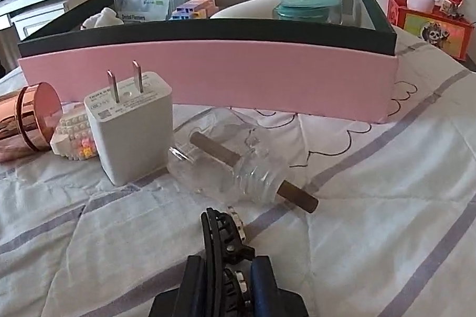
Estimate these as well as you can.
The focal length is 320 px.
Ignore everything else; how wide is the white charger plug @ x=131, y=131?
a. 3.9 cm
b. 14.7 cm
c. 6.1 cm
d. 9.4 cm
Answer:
a
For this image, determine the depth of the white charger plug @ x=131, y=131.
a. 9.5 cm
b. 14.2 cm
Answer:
b
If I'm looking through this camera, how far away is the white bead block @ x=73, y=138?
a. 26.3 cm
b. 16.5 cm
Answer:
b
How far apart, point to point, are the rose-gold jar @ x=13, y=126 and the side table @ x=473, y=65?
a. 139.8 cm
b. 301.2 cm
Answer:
a
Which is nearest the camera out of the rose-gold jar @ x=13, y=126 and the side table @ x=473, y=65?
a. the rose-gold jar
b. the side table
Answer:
a
